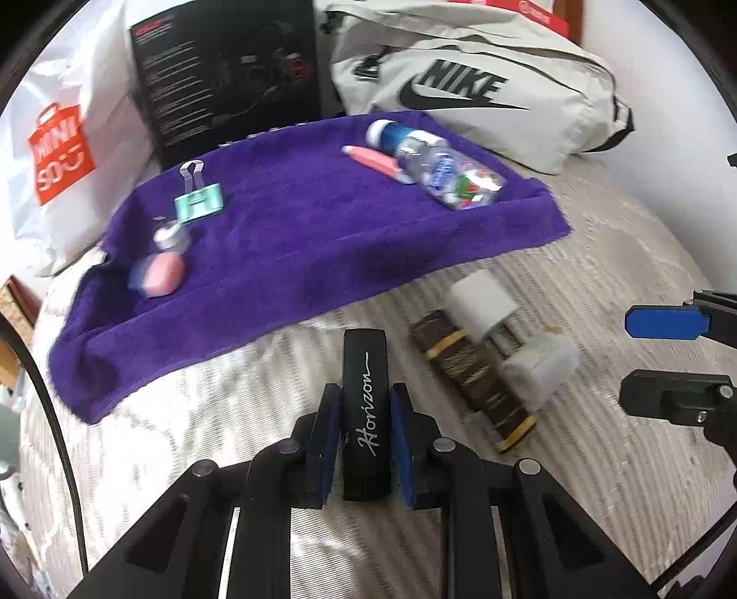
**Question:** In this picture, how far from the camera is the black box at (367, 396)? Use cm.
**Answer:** 11.6 cm.

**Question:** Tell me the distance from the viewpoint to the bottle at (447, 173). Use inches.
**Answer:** 6.9 in.

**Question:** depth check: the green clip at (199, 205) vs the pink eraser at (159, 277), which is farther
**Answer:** The green clip.

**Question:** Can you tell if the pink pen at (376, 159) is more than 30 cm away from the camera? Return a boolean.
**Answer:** False

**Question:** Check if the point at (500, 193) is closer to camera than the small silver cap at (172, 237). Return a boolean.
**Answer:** False

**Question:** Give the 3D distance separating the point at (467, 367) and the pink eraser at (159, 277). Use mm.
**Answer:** 190 mm.

